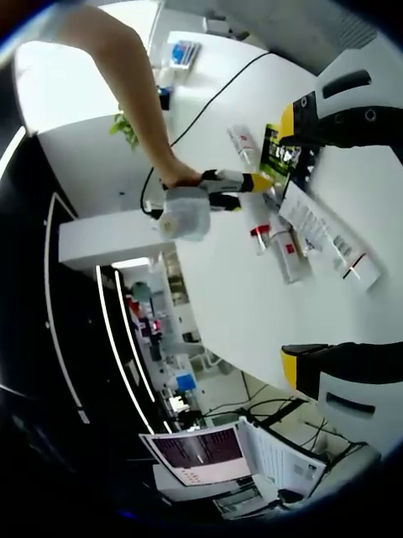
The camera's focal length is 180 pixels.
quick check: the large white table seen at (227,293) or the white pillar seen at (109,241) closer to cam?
Of the large white table seen at (227,293) and the white pillar seen at (109,241), the camera is closer to the large white table.
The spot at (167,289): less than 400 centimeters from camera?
yes
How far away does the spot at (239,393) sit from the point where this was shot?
The camera sees the spot at (239,393) at a depth of 204 centimeters.
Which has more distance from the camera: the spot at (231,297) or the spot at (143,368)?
Comparing the spot at (231,297) and the spot at (143,368), the more distant object is the spot at (143,368).
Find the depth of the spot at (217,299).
The range from the camera to the spot at (217,299) is 65 centimeters.
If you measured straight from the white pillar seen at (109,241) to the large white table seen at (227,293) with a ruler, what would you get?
The 3D distance between the white pillar seen at (109,241) and the large white table seen at (227,293) comes to 249 centimeters.
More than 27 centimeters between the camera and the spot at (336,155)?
no
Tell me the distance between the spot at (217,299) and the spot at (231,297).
In the real scene, the spot at (217,299) and the spot at (231,297) are separated by 13 centimeters, point to point.
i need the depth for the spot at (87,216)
In this image, the depth of the spot at (87,216) is roughly 305 centimeters.
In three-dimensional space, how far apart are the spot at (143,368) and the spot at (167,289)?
The spot at (143,368) and the spot at (167,289) sit about 390 centimeters from each other.
